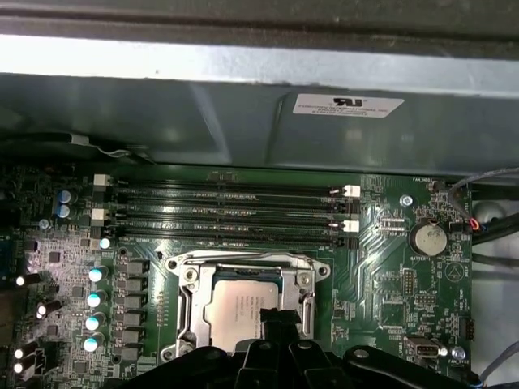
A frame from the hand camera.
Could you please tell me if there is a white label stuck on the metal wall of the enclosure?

Yes, there is a white label on the metal wall.

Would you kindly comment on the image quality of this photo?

The image is somewhat soft and grainy, with bright glare along the metal edge at the top.

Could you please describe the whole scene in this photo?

The photo looks down at a green circuit board inside a grey metal enclosure. A processor sits in a metal socket near the lower middle, with long dark memory slots above it and a round battery to the right. A black gripper reaches in from the bottom edge, and some cables run along the sides.

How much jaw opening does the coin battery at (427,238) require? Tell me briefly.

About 0.022 meters, judging by the image.

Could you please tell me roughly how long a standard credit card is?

A standard credit card is about 8.6 centimetres long.

